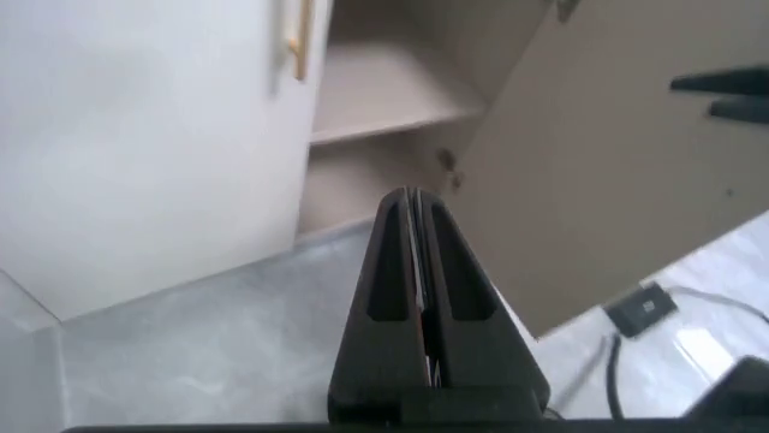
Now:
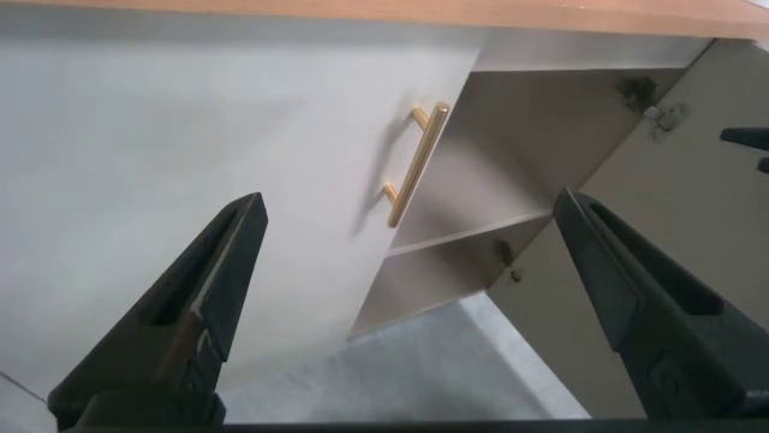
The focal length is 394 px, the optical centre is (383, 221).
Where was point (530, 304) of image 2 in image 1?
[470, 205]
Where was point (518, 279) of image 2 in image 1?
[459, 185]
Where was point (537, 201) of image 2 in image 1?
[468, 99]
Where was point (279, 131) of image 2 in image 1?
out of view
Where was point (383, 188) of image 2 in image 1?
[289, 44]
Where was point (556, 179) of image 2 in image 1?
[485, 76]
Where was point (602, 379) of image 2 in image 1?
[534, 267]
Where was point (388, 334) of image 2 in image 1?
[343, 246]
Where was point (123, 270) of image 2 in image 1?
[34, 101]
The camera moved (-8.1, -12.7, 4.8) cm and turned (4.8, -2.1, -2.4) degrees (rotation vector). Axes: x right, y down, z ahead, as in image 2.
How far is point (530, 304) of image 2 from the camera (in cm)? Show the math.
In image 1: (470, 205)
Lens distortion: small
Without the rotation = (470, 205) rotated by (-4.8, 2.1, 2.4) degrees = (485, 242)
Shift in y = 242 − 304 = -62 px
Pixels from centre = 242 − 221 = 21 px
Depth = (focal length × move down − pixels from centre × move ahead) ÷ shift = (394 × (-12.7) − 21 × 4.8) ÷ (-62) = (-5003.8 − 100.8) ÷ (-62) = -5104.6 ÷ (-62) = 82.3 cm
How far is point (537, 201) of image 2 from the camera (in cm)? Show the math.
In image 1: (468, 99)
Lens distortion: small
Without the rotation = (468, 99) rotated by (-4.8, 2.1, 2.4) degrees = (486, 137)
Shift in y = 137 − 201 = -64 px
Pixels from centre = 137 − 221 = -84 px
Depth = (focal length × move down − pixels from centre × move ahead) ÷ shift = (394 × (-12.7) − (-84) × 4.8) ÷ (-64) = (-5003.8 − (-403.2)) ÷ (-64) = -4600.6 ÷ (-64) = 71.9 cm
